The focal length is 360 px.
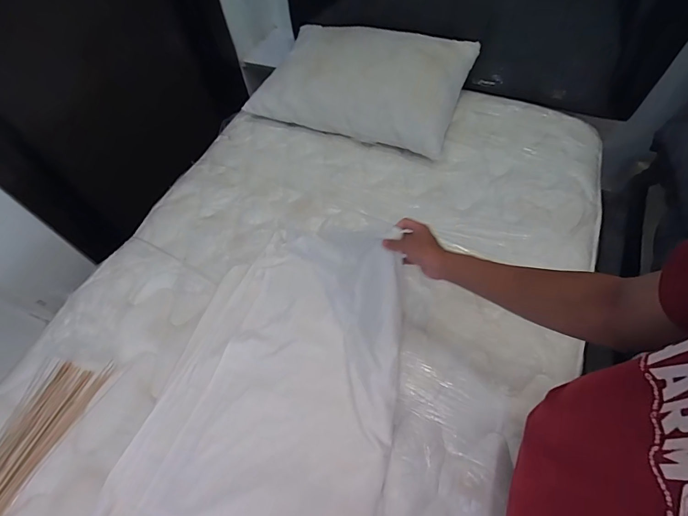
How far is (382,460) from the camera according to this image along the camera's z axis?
66.4 cm

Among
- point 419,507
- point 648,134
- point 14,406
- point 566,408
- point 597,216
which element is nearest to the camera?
point 566,408

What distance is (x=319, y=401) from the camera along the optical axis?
719 millimetres

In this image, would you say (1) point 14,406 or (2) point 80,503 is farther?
(1) point 14,406

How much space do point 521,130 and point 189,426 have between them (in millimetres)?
1139

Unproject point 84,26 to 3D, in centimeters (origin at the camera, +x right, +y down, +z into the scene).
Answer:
(-88.7, -79.0, 123.8)

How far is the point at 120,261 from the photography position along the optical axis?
0.916 metres

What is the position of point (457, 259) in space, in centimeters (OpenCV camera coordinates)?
(18.3, 0.2, 58.5)

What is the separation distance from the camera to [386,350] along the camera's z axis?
691mm

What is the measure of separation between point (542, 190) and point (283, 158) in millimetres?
726

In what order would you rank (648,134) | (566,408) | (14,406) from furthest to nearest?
(648,134) → (14,406) → (566,408)

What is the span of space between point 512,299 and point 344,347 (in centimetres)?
35.2

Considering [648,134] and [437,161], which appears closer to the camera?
[437,161]

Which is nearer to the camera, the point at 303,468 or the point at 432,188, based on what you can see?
the point at 303,468

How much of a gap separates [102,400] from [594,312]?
88.6cm

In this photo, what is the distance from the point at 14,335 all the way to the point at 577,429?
6.323 ft

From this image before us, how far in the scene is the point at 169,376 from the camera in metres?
0.780

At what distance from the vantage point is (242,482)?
0.652 meters

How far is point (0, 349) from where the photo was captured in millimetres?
1456

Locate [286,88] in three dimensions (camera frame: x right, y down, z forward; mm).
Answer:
(-173, -506, 1082)

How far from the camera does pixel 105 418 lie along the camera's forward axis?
2.393 feet

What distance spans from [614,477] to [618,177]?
1680 millimetres

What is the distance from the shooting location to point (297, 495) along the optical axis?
2.110ft
